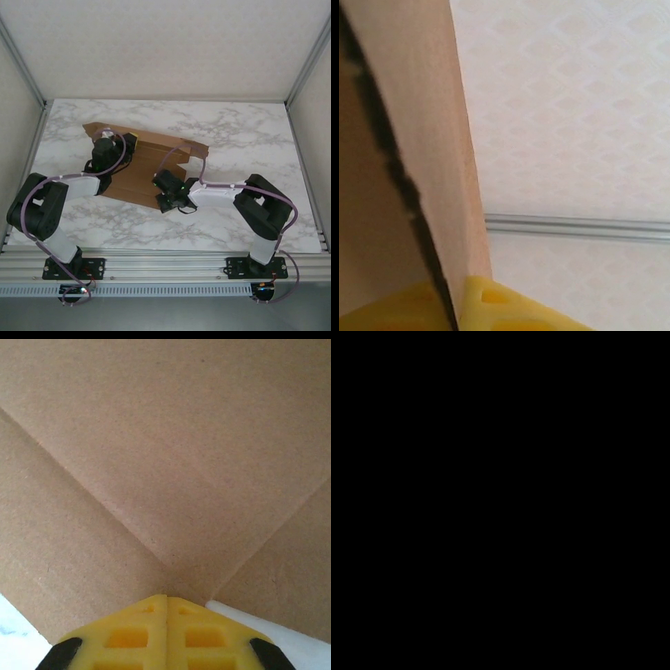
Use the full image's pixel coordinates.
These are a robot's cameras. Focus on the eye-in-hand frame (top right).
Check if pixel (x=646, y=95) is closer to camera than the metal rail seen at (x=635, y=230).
yes
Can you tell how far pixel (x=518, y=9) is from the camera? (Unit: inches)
16.7 inches
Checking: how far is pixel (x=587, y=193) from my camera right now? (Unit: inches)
29.6 inches
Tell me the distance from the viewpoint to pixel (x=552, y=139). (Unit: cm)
61.6 centimeters
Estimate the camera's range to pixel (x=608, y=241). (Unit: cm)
84.1 centimeters
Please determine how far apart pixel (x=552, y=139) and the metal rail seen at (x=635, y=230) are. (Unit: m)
0.333 meters
